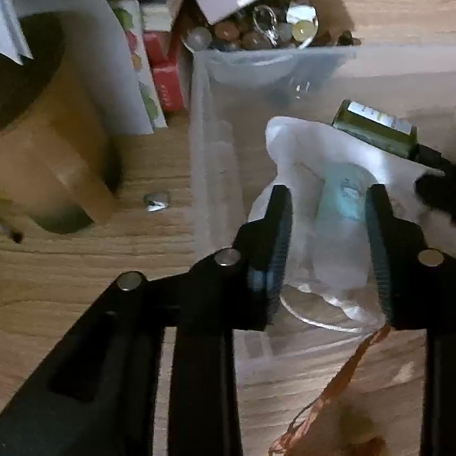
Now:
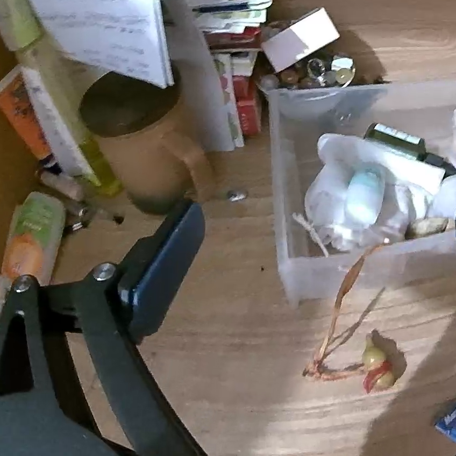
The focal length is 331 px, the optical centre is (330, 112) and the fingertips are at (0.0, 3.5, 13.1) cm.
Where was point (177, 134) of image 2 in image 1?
[52, 131]
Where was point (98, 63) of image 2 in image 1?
out of view
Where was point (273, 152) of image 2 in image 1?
[198, 147]
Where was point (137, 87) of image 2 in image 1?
[3, 60]
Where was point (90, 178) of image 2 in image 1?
out of view
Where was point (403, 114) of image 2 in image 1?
[380, 81]
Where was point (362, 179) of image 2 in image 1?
[338, 203]
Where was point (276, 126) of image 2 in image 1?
[198, 111]
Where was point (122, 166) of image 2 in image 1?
out of view
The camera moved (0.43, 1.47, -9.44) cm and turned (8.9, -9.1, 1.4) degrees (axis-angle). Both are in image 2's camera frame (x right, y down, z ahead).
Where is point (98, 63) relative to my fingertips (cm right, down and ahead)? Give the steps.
Same point in image 1: out of view, so can't triangulate
Estimated depth ≈ 19.8 cm
Right of the camera ≈ -17.0 cm
Down from the camera ≈ -3.6 cm
Offset = (right, down, depth) - fingertips = (-17.0, -3.6, 19.8) - (0.0, 3.5, 13.1) = (-17.0, -7.1, 6.7) cm
Is that point where the fingertips would close? no
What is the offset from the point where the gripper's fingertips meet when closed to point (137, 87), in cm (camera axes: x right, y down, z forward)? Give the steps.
Same point in image 1: (3, 60)
Lens distortion: too large to triangulate
Estimated depth ≈ 22.3 cm
Right of the camera ≈ -14.8 cm
Down from the camera ≈ -1.9 cm
Offset = (right, down, depth) - fingertips = (-14.8, -1.9, 22.3) - (0.0, 3.5, 13.1) = (-14.8, -5.4, 9.2) cm
Is that point where the fingertips would close? no
